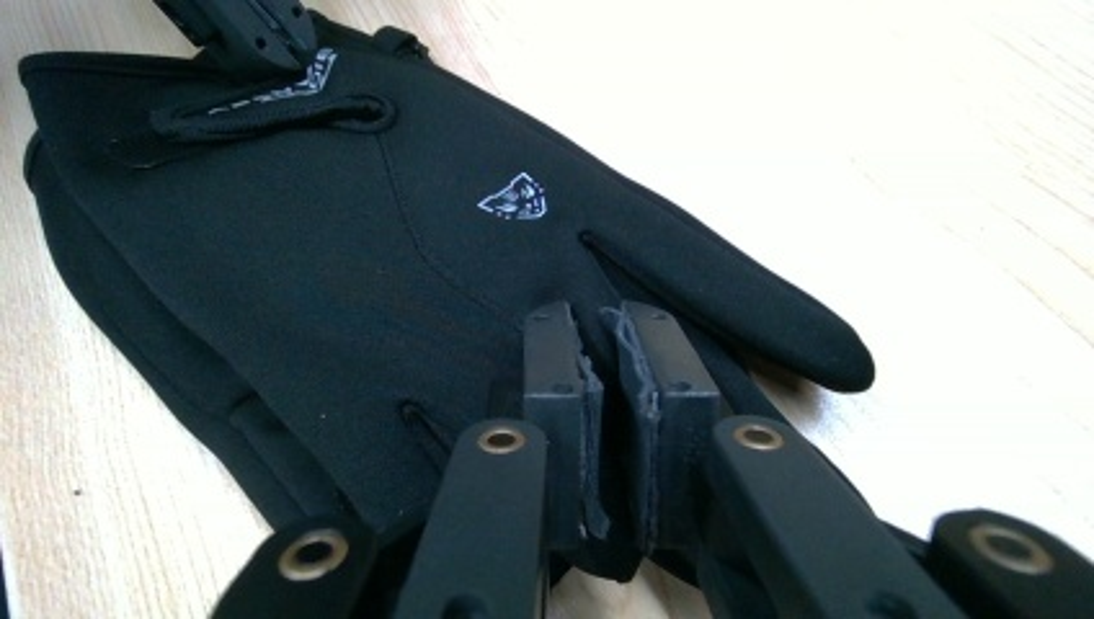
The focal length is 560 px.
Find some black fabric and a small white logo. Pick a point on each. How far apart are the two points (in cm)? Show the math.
Black fabric: pixel (316, 230), depth: about 12.2 cm
Small white logo: pixel (517, 202), depth: about 12.3 cm
Gap in the image plane: about 4.4 cm
Depth gap = 12.3 - 12.2 = 0.1 cm
Straight-line distance = sqrt(gap in the image plane^2 + depth gap^2) = sqrt(4.4^2 + 0.1^2) = 4.4 cm
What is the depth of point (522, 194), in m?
0.124
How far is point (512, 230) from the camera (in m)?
0.118
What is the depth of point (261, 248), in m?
0.120
